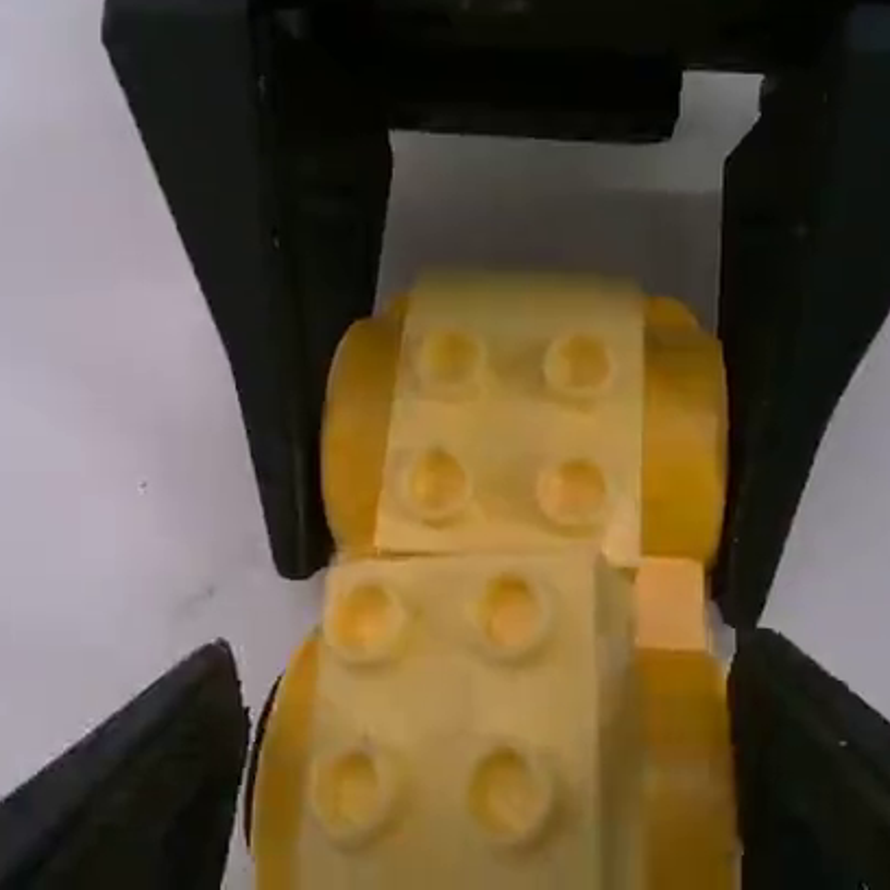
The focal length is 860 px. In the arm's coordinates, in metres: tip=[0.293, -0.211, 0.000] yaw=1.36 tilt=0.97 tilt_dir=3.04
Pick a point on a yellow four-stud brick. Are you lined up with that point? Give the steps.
Yellow four-stud brick: pixel (461, 672)
Spot straight below the gripper: (487, 683)
Offset right in the image ≈ -0.002 m
Offset up in the image ≈ 0.000 m
Image right, in the arm's axes = (cos(yaw), sin(yaw)) = (cos(1.36), sin(1.36)) = (0.209, 0.978)
Image up, in the arm's axes = (-sin(yaw), cos(yaw)) = (-0.978, 0.209)
Move = offset right × image right + offset up × image up = -0.002 × (0.209, 0.978) + 0.000 × (-0.978, 0.209) = (0.000, -0.002) m
New position = tip + move = (0.293, -0.211) + (0.000, -0.002) = (0.293, -0.213) m
Distance to move = √(0.000² + (-0.002)²) = 0.002 m
Lined up (within 0.02 m)? 0.002 < 0.02, so yes
